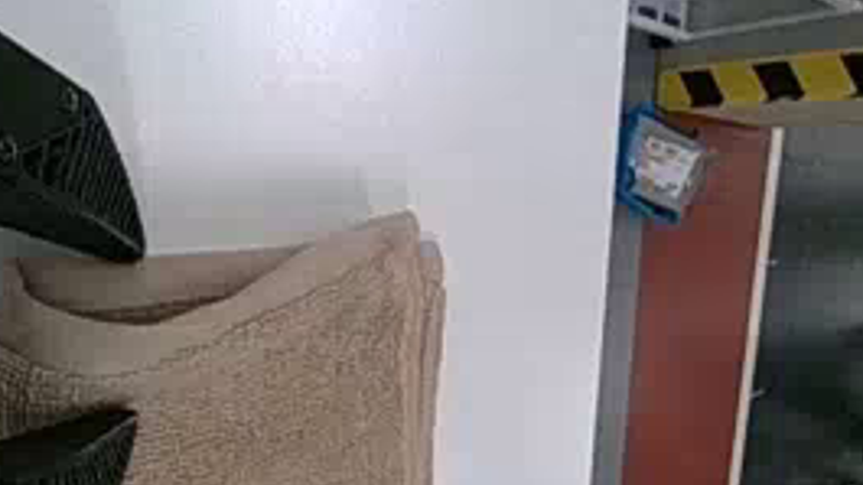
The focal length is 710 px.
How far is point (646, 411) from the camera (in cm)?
217.6
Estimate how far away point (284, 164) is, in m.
0.23
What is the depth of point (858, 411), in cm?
391.3
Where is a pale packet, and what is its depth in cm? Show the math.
Position in the image: (665, 167)
Endpoints: (655, 203), (675, 141)
Size in the image = √((675 - 655)² + (203 - 141)²) = 65 px
Actual size ≈ 15.9 cm
Distance = focal length · actual size / size in the image = 710 · 15.9 / 65 = 173.7 cm
